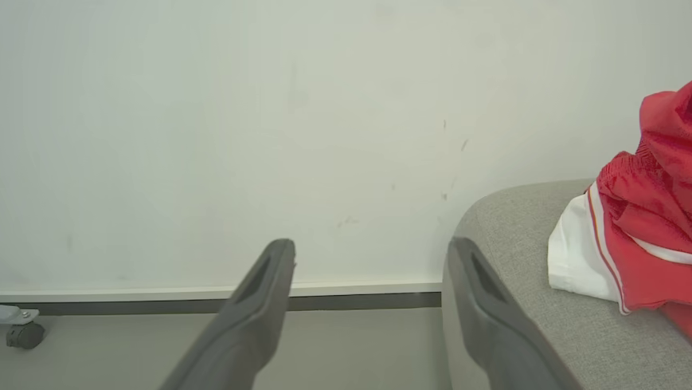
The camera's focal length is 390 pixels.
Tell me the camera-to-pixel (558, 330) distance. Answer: It's 28 cm away.
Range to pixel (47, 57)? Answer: Maybe 68 cm.
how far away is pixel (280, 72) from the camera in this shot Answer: About 64 cm from the camera.
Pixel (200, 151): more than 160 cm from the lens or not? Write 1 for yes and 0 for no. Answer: 0
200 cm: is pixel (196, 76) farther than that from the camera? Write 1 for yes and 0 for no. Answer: 0
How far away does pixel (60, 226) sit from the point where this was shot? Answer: Approximately 82 cm.
